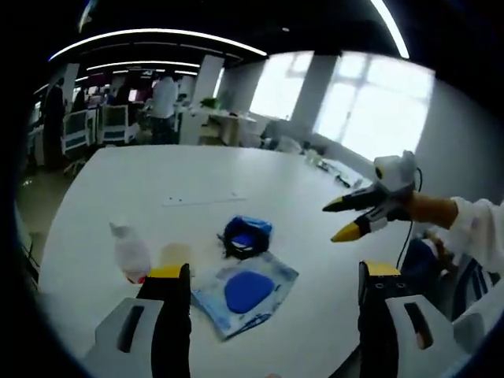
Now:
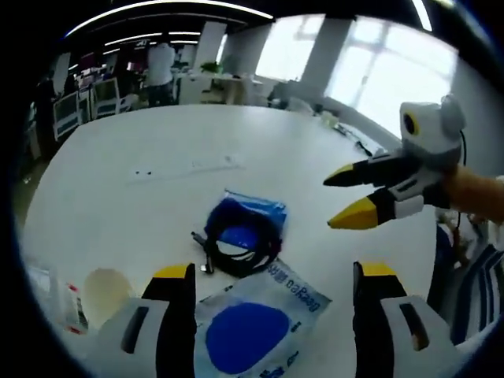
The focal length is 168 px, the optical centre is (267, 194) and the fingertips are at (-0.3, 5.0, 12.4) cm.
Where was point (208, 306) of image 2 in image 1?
[225, 273]
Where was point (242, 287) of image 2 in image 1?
[245, 264]
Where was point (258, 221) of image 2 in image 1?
[255, 231]
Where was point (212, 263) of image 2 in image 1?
[228, 252]
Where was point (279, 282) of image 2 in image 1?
[267, 262]
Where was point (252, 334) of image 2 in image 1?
[251, 289]
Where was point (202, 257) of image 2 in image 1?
[221, 248]
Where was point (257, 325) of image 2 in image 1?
[254, 284]
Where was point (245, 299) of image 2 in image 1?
[247, 269]
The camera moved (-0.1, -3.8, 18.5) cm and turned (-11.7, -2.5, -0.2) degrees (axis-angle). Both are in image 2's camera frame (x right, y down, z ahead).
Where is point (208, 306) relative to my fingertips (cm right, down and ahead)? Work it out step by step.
Match in image 1: (225, 273)
Lens distortion: too large to triangulate
Estimated depth ≈ 15.5 cm
Right of the camera ≈ -7.0 cm
Down from the camera ≈ 13.2 cm
Offset = (right, down, depth) - fingertips = (-7.0, 13.2, 15.5) - (-0.3, 5.0, 12.4) = (-6.7, 8.2, 3.1) cm
Would the fingertips close on that exact spot? no
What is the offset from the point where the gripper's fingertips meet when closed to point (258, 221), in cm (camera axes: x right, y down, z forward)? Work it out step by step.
Match in image 1: (255, 231)
Lens distortion: small
With the camera's turn undone = (255, 231) rotated by (11.7, 2.5, 0.2) degrees = (263, 196)
Disparity in y = 196 - 221 = -25 px
Pixels from centre = 196 - 194 = 2 px
Depth = (focal length × move down - pixels from centre × move ahead) / disparity = (168 × (-3.8) - 2 × 18.5) / (-25) = (-638.4 - 37) / (-25) = -675.4 / (-25) = 27.0 cm
Right of the camera = (x - centre x) × depth / focal length = (258 - 267) × 27.0 / 168 = -1.4 cm
Down from the camera = (y - centre y) × depth / focal length = (221 - 194) × 27.0 / 168 = 4.3 cm
Offset = (right, down, depth) - fingertips = (-1.4, 4.3, 27.0) - (-0.3, 5.0, 12.4) = (-1.1, -0.7, 14.6) cm
Would the fingertips close on that exact spot? no
